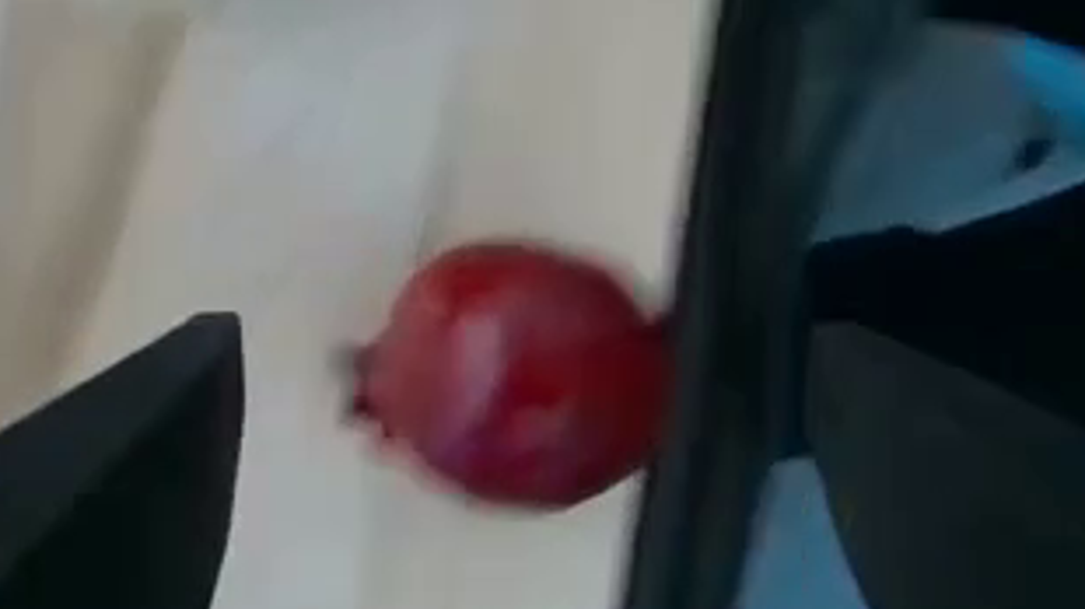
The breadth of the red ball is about 50 mm.
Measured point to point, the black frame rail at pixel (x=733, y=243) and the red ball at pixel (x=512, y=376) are 76 mm apart.
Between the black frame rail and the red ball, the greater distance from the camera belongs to the black frame rail.
